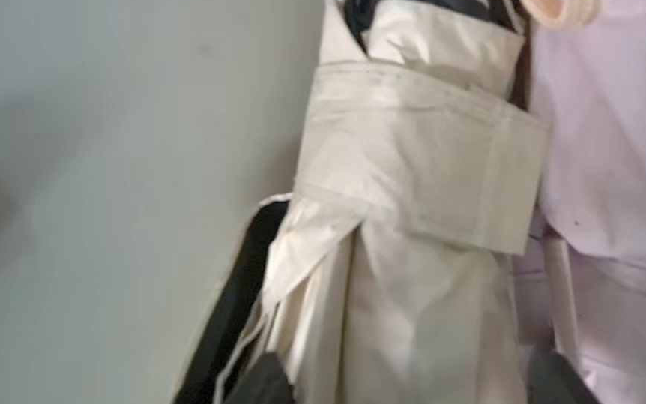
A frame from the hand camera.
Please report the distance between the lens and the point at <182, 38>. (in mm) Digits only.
125
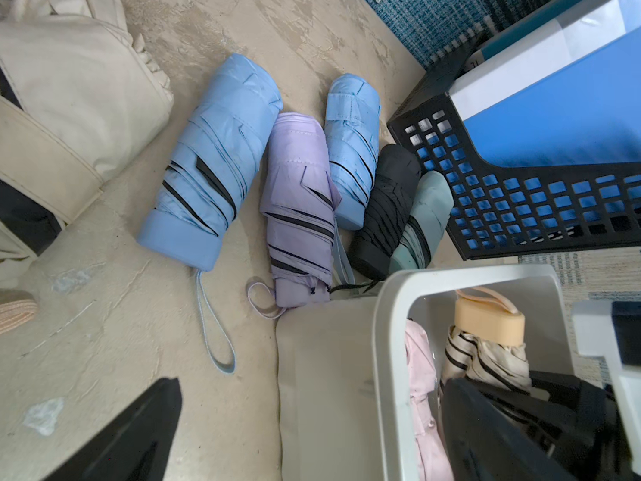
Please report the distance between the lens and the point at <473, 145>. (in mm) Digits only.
369
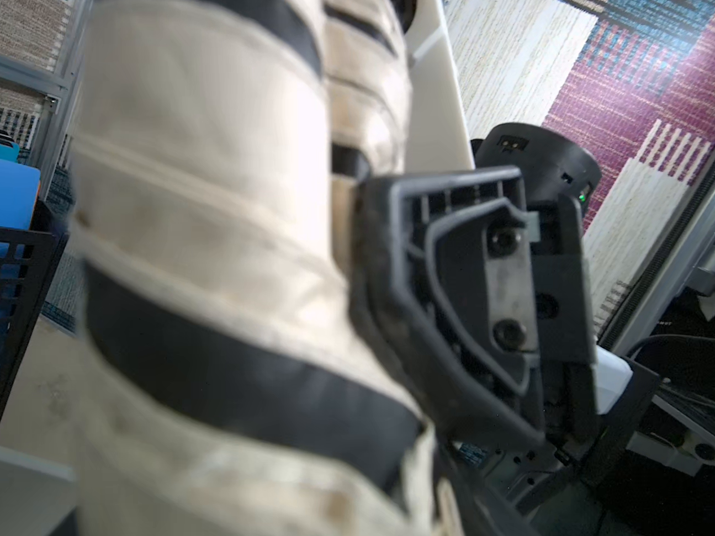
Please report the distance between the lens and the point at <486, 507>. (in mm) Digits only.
86
